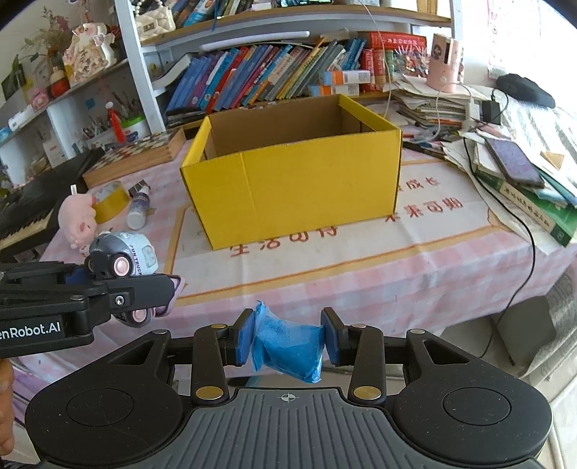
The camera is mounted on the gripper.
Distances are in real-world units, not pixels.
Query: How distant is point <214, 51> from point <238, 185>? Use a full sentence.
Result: The estimated distance from point <214, 51> to point <238, 185> is 63 centimeters.
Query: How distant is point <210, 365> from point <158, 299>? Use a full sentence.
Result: The estimated distance from point <210, 365> to point <158, 299> is 8 centimeters.
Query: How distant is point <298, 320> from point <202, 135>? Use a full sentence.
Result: The estimated distance from point <298, 320> to point <202, 135> is 28 centimeters.
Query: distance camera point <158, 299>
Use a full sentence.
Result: From the viewpoint of this photo, point <158, 299> is 13 centimeters away.
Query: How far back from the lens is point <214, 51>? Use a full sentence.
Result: The range from the camera to point <214, 51> is 61 centimeters.
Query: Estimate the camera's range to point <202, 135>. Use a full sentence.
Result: The range from the camera to point <202, 135> is 35 centimeters.
